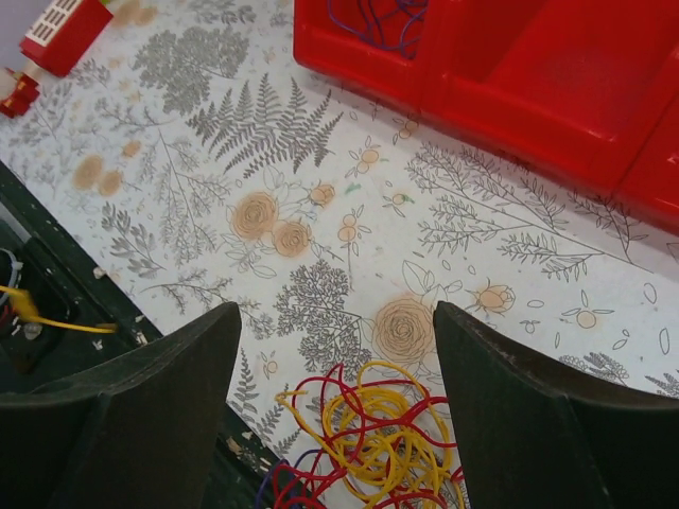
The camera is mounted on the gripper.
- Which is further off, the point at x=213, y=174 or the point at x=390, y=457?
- the point at x=213, y=174
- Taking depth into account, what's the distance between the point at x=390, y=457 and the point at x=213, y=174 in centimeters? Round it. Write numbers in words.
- twenty-six centimetres
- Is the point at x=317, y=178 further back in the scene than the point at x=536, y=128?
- yep
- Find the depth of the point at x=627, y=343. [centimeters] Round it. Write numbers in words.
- twenty-one centimetres
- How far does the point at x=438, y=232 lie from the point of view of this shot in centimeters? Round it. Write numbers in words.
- twenty-six centimetres
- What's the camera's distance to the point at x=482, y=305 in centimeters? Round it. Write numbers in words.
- twenty-four centimetres
